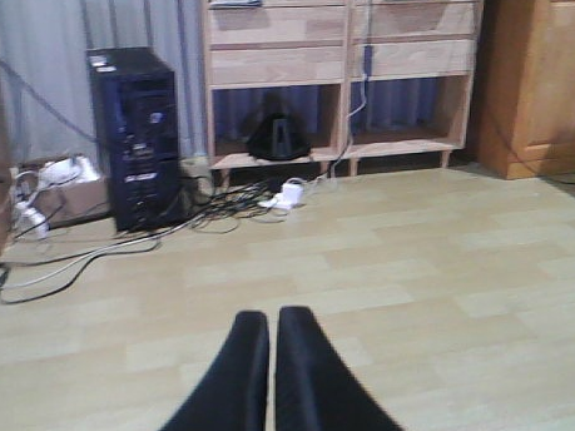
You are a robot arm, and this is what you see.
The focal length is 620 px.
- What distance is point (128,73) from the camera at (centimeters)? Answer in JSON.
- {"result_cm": 205.1}
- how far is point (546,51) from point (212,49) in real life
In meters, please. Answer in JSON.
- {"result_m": 1.360}
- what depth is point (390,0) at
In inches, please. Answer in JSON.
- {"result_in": 96.8}
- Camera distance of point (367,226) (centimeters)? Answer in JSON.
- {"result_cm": 234.2}
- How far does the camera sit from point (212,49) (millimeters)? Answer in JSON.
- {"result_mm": 2389}
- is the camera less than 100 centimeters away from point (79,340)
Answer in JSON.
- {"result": false}
